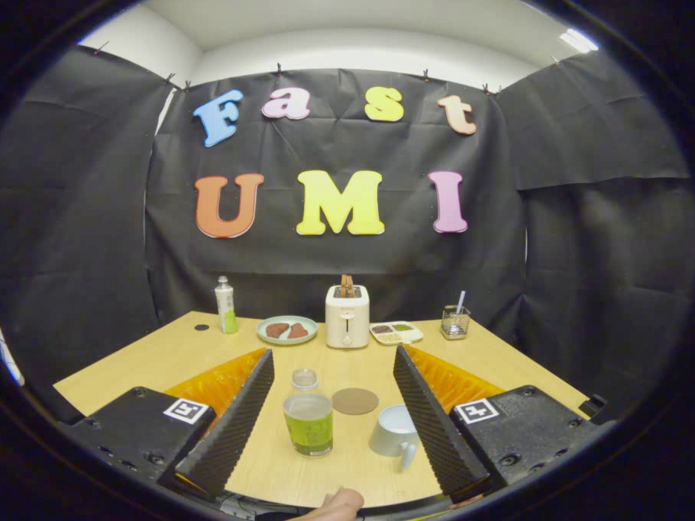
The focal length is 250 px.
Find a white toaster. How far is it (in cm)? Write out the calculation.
Location: (346, 310)
Edge pixels: (325, 316), (368, 316)
Apparent span = 368 - 325 = 43 px
Real span ≈ 11.9 cm
Depth = focal length * real span / apparent span = 250 * 11.9 / 43 = 69.2 cm
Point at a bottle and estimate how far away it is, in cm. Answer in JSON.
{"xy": [305, 405], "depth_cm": 20.7}
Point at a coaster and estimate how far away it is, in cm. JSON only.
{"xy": [353, 401], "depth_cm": 39.7}
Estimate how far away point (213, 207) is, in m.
0.95
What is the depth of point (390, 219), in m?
0.95
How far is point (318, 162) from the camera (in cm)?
96.1
